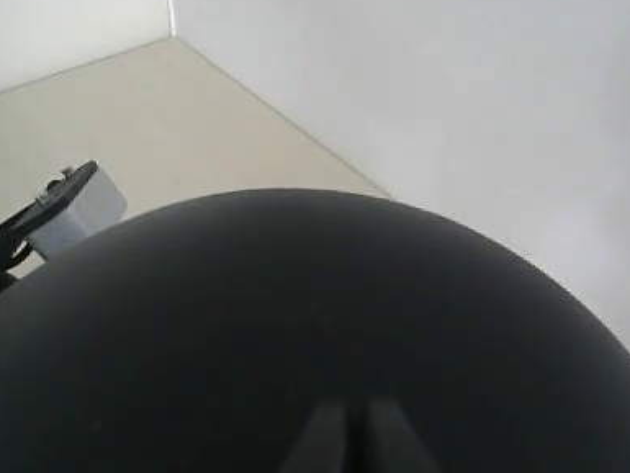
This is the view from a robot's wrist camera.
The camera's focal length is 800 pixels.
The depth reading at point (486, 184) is 66 centimetres.
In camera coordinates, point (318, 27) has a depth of 75 centimetres.
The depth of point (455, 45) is 62 centimetres.
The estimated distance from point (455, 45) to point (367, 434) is 55 centimetres.
